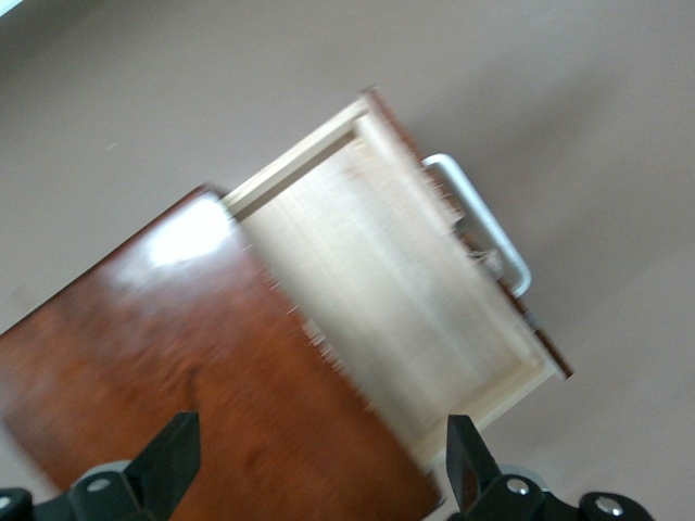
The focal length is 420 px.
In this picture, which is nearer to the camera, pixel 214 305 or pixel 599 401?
pixel 214 305

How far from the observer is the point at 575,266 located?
1.872ft

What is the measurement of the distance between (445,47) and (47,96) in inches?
19.99

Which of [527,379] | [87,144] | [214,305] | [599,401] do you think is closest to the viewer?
[214,305]

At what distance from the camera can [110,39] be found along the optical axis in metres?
0.521

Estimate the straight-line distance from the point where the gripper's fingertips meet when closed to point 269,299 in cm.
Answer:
19.3

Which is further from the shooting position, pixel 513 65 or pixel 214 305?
pixel 513 65

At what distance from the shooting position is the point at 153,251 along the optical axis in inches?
13.34

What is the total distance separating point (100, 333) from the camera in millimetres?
342

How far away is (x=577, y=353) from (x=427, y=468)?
326 millimetres

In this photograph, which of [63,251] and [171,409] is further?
[63,251]

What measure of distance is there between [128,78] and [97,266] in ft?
1.015

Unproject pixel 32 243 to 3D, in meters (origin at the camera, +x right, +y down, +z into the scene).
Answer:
(-0.410, -0.028, 0.536)

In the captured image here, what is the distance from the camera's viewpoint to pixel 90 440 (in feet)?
1.147

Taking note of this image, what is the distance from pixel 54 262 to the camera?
54.0 centimetres

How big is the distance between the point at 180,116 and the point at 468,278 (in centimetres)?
40.6

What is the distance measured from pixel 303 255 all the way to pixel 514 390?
0.252 meters

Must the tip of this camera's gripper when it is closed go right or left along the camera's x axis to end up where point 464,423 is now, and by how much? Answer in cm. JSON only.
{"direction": "right", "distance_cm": 4.7}

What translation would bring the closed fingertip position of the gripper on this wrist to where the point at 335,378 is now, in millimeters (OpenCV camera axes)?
(-3, 33, 190)

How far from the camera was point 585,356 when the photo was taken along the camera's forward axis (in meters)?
0.582

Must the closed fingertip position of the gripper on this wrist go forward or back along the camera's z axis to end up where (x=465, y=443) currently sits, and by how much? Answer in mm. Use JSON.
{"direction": "back", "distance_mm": 39}

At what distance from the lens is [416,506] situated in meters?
0.369

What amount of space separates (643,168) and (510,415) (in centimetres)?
38.1

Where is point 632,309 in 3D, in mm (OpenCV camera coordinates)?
(391, 62, 579)

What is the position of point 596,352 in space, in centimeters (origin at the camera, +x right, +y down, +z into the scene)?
(34.3, 12.1, 58.2)

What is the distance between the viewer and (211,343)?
347 millimetres

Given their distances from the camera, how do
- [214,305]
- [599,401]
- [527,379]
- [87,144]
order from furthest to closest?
[599,401], [87,144], [527,379], [214,305]
